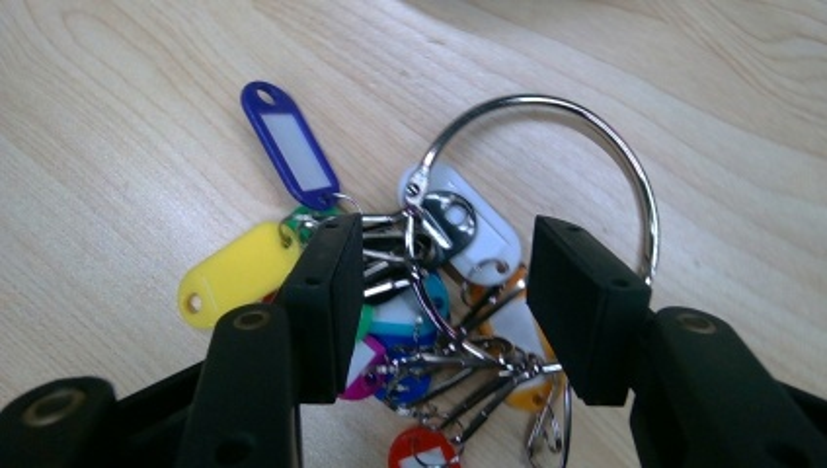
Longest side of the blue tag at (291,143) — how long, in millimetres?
47mm.

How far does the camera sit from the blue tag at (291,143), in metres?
0.136m.

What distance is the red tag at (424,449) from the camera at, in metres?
0.135m.

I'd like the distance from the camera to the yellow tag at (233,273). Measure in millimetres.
136mm.

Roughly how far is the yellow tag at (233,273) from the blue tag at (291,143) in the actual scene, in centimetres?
4.6cm.

